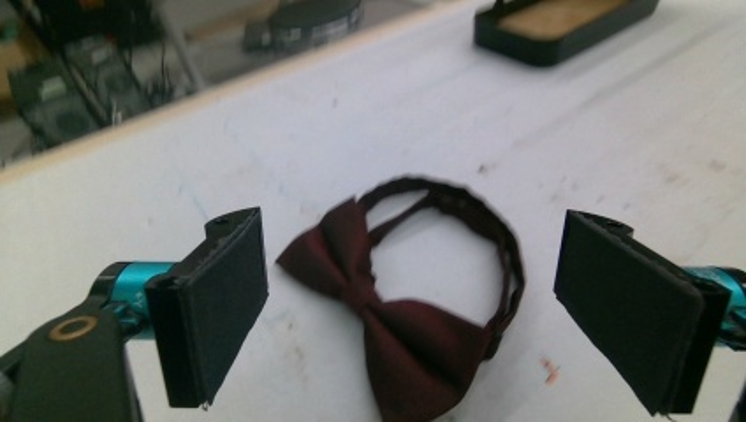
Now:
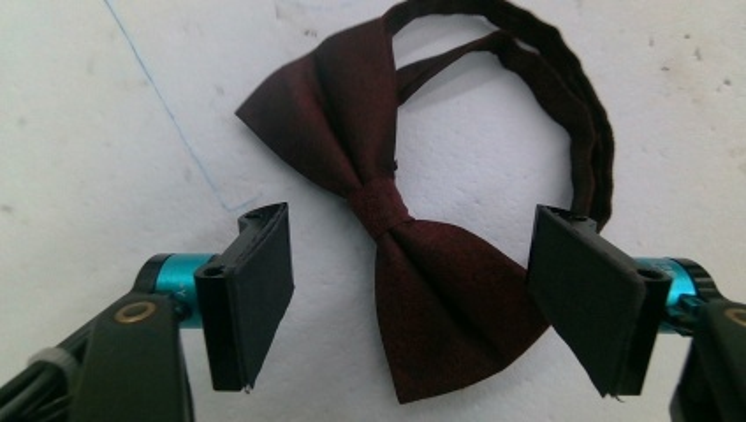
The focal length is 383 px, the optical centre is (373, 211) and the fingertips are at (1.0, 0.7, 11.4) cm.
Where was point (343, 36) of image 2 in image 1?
[334, 209]
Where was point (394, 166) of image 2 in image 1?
[373, 275]
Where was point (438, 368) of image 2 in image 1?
[415, 405]
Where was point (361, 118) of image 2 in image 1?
[346, 247]
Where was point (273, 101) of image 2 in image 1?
[296, 250]
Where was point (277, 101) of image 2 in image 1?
[298, 249]
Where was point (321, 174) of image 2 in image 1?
[324, 284]
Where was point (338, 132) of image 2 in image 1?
[334, 258]
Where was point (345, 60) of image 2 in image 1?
[335, 220]
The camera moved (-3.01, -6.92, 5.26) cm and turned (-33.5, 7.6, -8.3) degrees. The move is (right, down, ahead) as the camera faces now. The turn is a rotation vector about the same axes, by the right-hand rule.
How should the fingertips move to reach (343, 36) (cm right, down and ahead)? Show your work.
Same point in image 1: (334, 209)
Lens distortion: small
Without the rotation = (334, 209) rotated by (33.5, -7.6, 8.3) degrees = (286, -61)
Disparity in y = -61 − 36 = -97 px
Pixels from centre = -61 − 211 = -272 px
Depth = (focal length × move down − pixels from centre × move ahead) / disparity = (383 × (-6.92) − (-272) × 5.26) / (-97) = (-2650.36 − (-1430.72)) / (-97) = -1219.64 / (-97) = 12.6 cm
Right of the camera = (x − centre x) × depth / focal length = (343 − 373) × 12.6 / 383 = -1.0 cm
Down from the camera = (y − centre y) × depth / focal length = (36 − 211) × 12.6 / 383 = -5.8 cm
Offset = (right, down, depth) − fingertips = (-1.0, -5.8, 12.6) − (1.0, 0.7, 11.4) = (-2.0, -6.5, 1.2) cm
Between the fingers? no
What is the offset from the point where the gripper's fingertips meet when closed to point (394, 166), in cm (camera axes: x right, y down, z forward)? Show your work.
Same point in image 1: (373, 275)
Lens distortion: small
Without the rotation = (373, 275) rotated by (33.5, -7.6, 8.3) degrees = (326, 35)
Disparity in y = 35 − 166 = -131 px
Pixels from centre = 35 − 211 = -176 px
Depth = (focal length × move down − pixels from centre × move ahead) / disparity = (383 × (-6.92) − (-176) × 5.26) / (-131) = (-2650.36 − (-925.76)) / (-131) = -1724.6 / (-131) = 13.2 cm
Right of the camera = (x − centre x) × depth / focal length = (394 − 373) × 13.2 / 383 = 0.7 cm
Down from the camera = (y − centre y) × depth / focal length = (166 − 211) × 13.2 / 383 = -1.6 cm
Offset = (right, down, depth) − fingertips = (0.7, -1.6, 13.2) − (1.0, 0.7, 11.4) = (-0.3, -2.3, 1.8) cm
Between the fingers? no
